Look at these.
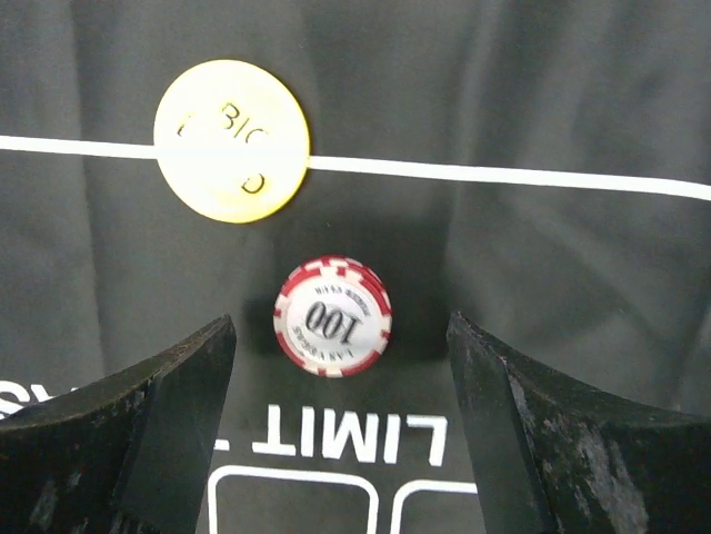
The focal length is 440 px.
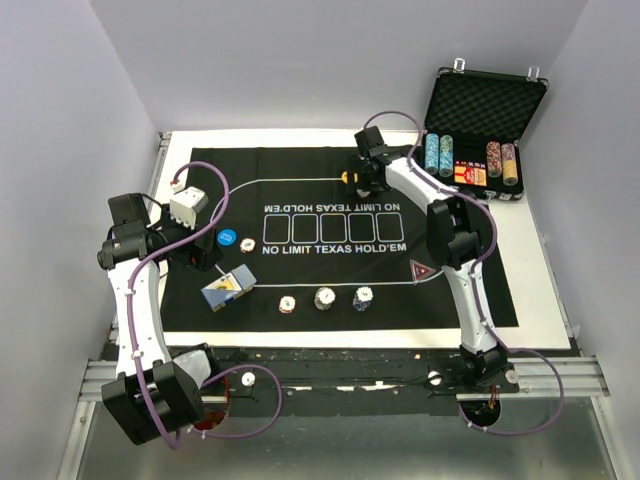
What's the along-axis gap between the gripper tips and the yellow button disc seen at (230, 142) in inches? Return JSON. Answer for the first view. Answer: {"result_in": 1.7}
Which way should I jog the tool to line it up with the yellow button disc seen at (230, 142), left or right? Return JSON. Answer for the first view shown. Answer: {"result": "left"}
